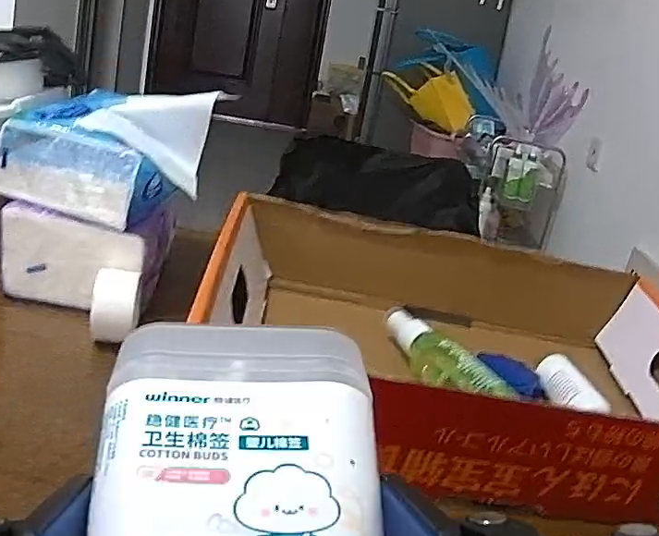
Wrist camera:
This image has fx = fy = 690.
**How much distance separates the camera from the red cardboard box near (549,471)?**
0.32 m

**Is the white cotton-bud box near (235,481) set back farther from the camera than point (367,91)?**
no

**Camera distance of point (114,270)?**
0.41 m

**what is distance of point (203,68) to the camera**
4.63 m

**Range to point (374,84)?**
3.02 m

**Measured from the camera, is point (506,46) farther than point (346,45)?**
no

